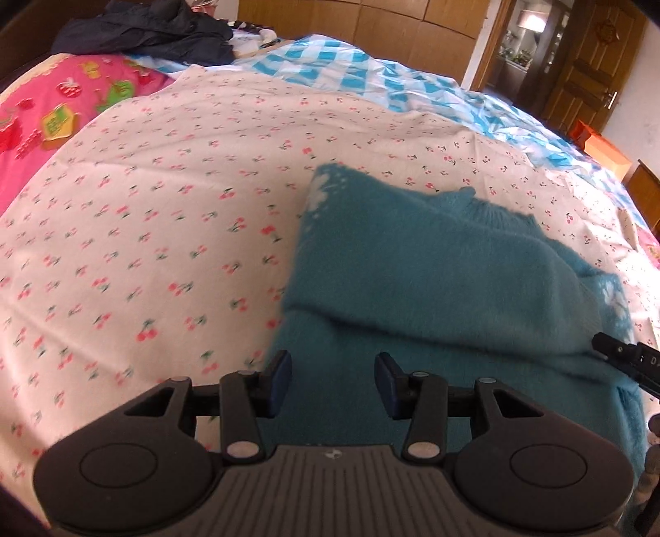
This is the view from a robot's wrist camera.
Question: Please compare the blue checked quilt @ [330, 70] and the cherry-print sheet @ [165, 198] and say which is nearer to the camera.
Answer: The cherry-print sheet.

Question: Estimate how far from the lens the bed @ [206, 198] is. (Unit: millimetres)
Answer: 249mm.

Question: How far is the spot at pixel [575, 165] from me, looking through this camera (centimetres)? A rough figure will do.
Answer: 51cm.

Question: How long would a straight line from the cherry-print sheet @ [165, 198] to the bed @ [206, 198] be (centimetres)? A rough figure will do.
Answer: 4cm.

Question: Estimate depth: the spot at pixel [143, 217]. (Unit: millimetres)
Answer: 228mm.

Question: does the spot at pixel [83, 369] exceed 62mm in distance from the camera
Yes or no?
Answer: Yes.

